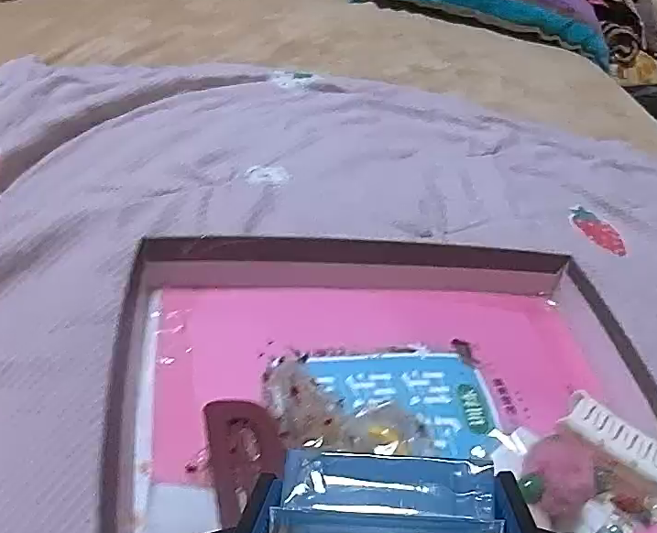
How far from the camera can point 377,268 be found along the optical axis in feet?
1.23

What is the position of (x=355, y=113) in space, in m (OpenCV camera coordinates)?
(0.027, -0.165, 0.590)

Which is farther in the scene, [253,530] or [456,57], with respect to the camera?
[456,57]

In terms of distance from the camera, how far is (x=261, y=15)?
3.011 ft

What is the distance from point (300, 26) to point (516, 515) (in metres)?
0.90

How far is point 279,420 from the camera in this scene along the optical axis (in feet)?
0.83

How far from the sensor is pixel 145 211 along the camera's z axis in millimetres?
397

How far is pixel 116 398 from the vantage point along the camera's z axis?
0.819 ft

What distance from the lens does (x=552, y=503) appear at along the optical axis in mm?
224

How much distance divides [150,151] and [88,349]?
22.2 cm

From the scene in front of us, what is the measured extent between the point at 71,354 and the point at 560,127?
679 mm

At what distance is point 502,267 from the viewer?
39.4 cm

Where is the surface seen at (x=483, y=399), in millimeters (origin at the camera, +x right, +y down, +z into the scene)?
(90, 77, 314)

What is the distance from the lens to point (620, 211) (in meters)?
0.55

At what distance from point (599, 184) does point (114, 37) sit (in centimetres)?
69.6

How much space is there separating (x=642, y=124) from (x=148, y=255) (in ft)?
2.87

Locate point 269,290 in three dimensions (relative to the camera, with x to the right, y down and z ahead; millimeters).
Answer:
(-38, 15, 363)

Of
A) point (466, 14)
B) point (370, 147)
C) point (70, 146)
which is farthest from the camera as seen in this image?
point (466, 14)

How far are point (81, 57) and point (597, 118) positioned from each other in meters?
0.77

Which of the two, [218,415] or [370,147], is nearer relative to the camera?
[218,415]

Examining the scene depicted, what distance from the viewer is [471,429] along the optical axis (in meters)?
0.30

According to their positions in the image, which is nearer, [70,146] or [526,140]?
[70,146]

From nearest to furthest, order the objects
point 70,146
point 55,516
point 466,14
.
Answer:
point 55,516, point 70,146, point 466,14
